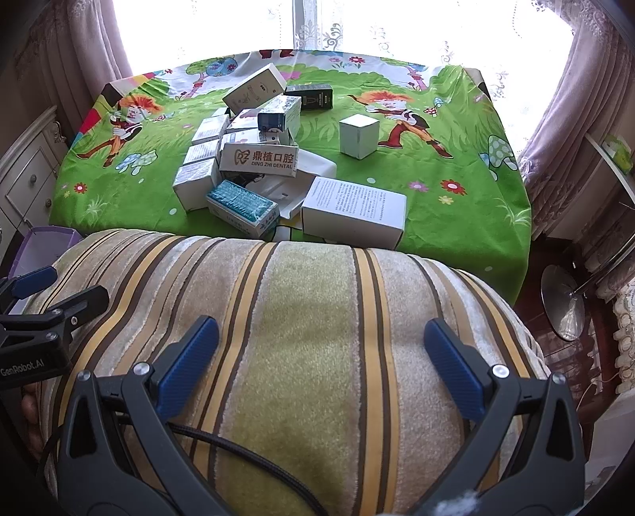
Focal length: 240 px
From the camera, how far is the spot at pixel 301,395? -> around 8.1 cm
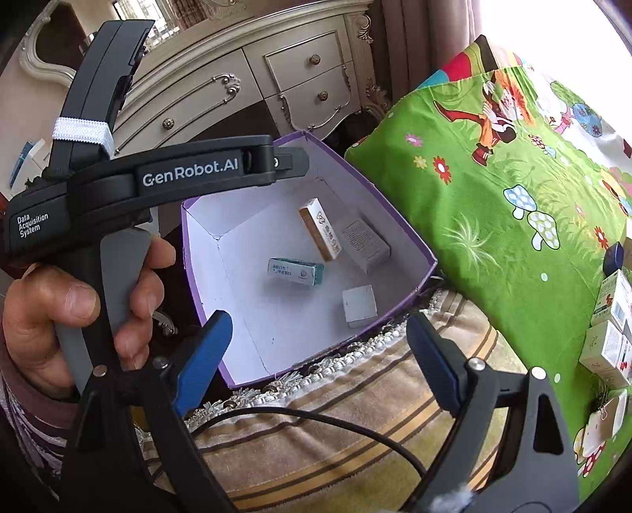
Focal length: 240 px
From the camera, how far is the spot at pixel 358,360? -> around 15.4 cm
